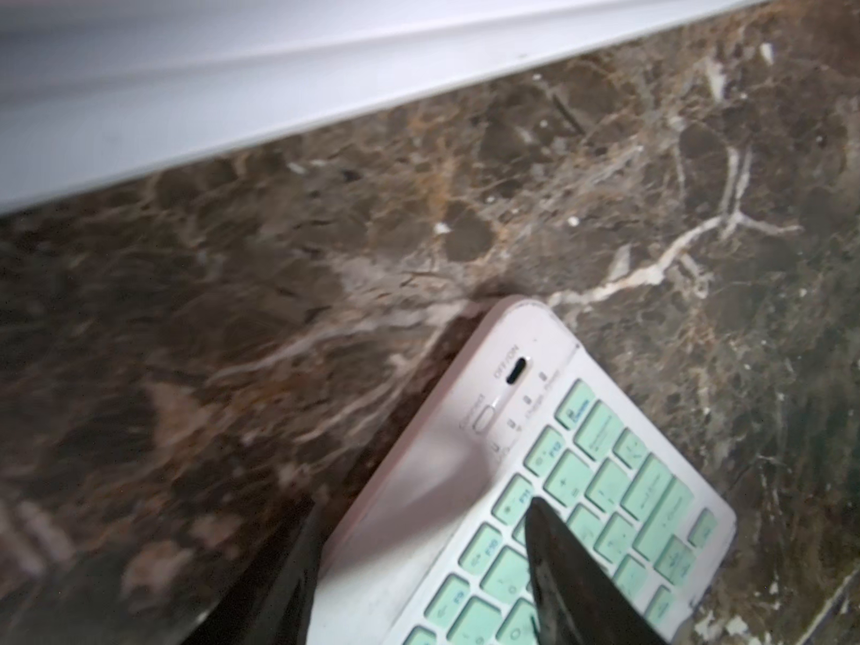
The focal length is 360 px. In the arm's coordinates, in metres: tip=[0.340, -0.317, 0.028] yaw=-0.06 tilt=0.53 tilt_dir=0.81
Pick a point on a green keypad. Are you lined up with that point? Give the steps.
Green keypad: at (577, 401)
Where the gripper would land: (410, 500)
Gap right in the image ≈ 0.058 m
Gap up in the image ≈ 0.021 m
Image right, in the arm's axes = (cos(yaw), sin(yaw)) = (cos(-0.06), sin(-0.06)) = (0.998, -0.060)
Image up, in the arm's axes = (-sin(yaw), cos(yaw)) = (0.060, 0.998)
Move = gap right * image right + gap up * image up = 0.058 * (0.998, -0.060) + 0.021 * (0.060, 0.998) = (0.059, 0.017) m
Target = tip + move = (0.340, -0.317) + (0.059, 0.017) = (0.399, -0.300) m
Length of the move = sqrt(0.059^2 + 0.017^2) = 0.061 m
Lined up (within 0.02 m)? 0.061 >= 0.02, so no
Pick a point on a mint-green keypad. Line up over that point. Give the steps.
Mint-green keypad: at (609, 485)
Where the gripper would land: (410, 500)
Gap right in the image ≈ 0.074 m
Gap up in the image ≈ -0.010 m (measured in the arm's xy plane; from this camera angle, the point appears above the landing spot)
Image right, in the arm's axes = (cos(yaw), sin(yaw)) = (cos(-0.06), sin(-0.06)) = (0.998, -0.060)
Image up, in the arm's axes = (-sin(yaw), cos(yaw)) = (0.060, 0.998)
Move = gap right * image right + gap up * image up = 0.074 * (0.998, -0.060) + (-0.010) * (0.060, 0.998) = (0.073, -0.014) m
Target = tip + move = (0.340, -0.317) + (0.073, -0.014) = (0.413, -0.331) m
Length of the move = sqrt(0.073^2 + (-0.014)^2) = 0.074 m
Already lined up (within 0.02 m)? 0.074 >= 0.02, so no
